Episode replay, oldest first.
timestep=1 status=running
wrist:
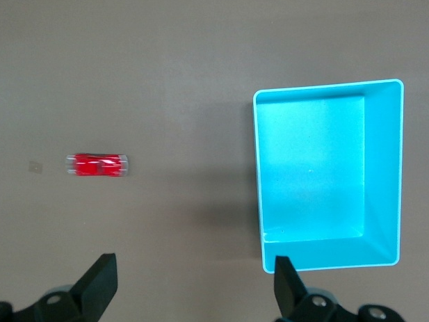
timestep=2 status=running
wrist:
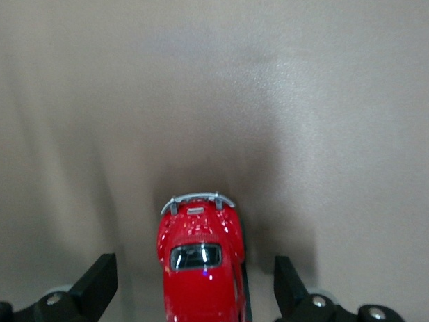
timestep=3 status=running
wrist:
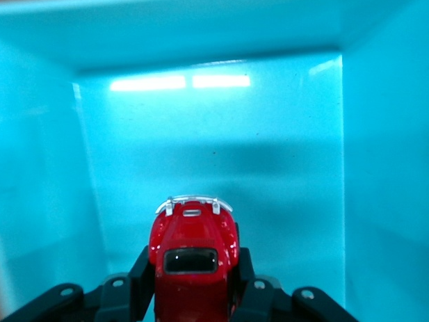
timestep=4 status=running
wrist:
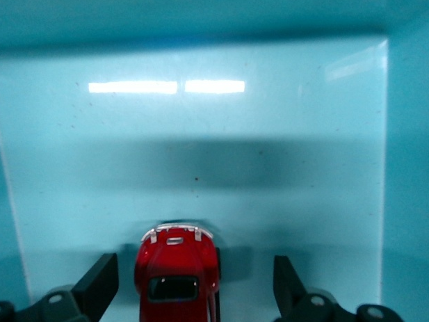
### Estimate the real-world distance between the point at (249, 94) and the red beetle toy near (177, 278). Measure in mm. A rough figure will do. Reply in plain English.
approx 103mm

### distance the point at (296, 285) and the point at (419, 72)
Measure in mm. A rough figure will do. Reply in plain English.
The distance is about 116mm.

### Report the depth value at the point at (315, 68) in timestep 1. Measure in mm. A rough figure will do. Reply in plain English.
Maybe 521mm.

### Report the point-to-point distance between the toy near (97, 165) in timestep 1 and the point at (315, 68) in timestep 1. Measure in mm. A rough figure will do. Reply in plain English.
roughly 479mm

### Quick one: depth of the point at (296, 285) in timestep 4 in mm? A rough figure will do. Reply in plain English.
Roughly 116mm.

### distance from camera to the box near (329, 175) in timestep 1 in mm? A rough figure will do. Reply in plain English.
The box near (329, 175) in timestep 1 sits about 547mm away.

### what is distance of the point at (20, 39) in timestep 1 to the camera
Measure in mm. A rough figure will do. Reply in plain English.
530mm.

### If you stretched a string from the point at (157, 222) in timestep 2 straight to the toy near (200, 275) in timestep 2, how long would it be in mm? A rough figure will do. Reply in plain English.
Roughly 50mm in a straight line.

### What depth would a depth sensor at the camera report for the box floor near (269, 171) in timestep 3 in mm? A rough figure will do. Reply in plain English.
Estimated at 229mm.

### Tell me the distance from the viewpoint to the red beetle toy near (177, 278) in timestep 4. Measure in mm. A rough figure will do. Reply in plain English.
About 130mm.

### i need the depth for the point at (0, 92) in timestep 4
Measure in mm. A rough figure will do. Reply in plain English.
Somewhere near 146mm.

